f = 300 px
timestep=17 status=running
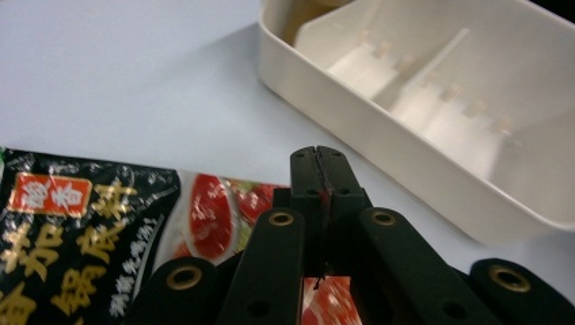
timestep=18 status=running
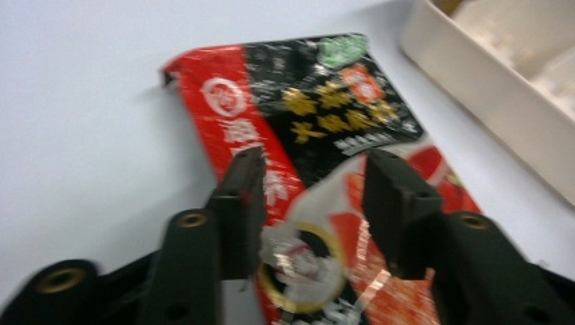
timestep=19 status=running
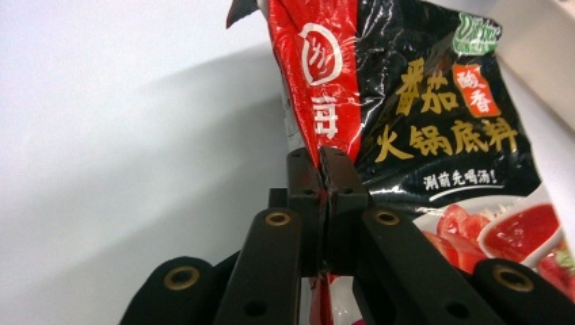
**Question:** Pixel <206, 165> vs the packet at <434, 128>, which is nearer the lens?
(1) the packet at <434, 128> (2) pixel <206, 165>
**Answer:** (1)

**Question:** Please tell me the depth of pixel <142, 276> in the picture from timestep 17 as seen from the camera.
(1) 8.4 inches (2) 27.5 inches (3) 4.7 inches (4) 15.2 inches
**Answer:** (3)

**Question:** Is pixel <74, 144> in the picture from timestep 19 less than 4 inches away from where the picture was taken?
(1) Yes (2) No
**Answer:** (2)

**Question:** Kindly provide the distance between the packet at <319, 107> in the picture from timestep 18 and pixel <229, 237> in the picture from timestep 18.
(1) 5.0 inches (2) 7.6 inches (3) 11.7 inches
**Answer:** (1)

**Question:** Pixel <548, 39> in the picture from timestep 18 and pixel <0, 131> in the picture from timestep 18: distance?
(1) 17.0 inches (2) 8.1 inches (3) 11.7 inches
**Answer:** (1)

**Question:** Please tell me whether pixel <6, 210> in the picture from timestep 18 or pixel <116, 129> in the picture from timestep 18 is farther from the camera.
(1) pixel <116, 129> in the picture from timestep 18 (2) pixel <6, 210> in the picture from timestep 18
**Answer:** (1)

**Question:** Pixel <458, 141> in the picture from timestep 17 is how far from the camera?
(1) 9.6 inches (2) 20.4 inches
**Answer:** (1)

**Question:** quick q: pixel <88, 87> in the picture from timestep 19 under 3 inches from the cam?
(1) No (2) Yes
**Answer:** (1)

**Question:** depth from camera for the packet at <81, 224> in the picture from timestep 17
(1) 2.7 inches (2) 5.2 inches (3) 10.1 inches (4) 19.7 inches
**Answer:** (2)

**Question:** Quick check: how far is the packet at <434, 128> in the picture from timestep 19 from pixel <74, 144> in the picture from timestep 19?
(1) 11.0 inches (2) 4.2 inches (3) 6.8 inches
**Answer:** (3)

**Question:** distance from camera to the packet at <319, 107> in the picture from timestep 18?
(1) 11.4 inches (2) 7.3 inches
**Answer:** (2)

